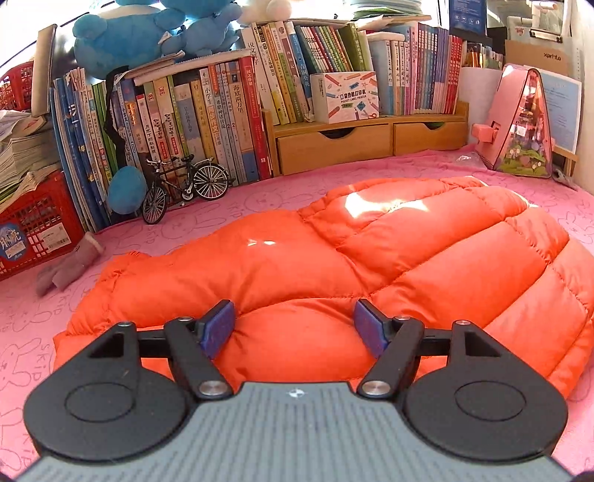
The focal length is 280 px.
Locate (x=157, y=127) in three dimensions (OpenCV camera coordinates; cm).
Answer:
(-23.4, -18.9, 39.8)

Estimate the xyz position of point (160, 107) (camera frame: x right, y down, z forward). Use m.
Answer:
(-0.223, -0.219, 0.381)

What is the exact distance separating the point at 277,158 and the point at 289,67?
0.603 ft

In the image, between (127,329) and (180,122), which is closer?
(127,329)

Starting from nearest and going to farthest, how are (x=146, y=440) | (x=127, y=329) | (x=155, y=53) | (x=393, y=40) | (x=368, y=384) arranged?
1. (x=146, y=440)
2. (x=368, y=384)
3. (x=127, y=329)
4. (x=155, y=53)
5. (x=393, y=40)

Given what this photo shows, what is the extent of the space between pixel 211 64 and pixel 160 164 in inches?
7.42

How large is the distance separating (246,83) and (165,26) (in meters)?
0.18

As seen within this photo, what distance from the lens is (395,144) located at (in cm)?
51.3

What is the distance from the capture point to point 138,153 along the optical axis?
39.8 centimetres

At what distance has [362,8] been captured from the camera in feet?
1.37

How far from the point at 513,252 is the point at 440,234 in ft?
0.19

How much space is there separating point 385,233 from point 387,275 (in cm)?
3.2

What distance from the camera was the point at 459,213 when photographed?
0.586 ft

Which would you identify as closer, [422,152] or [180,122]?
[180,122]

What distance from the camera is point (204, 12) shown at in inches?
12.91

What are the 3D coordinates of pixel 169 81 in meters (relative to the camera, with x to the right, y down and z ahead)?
(-0.208, -0.260, 0.367)

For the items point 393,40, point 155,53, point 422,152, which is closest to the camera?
point 155,53

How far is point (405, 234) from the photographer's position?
174mm

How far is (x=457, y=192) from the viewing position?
202mm

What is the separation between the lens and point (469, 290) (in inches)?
5.45

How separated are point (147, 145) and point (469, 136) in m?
0.70

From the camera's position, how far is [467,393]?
0.159 feet

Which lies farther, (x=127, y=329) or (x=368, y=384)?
(x=127, y=329)
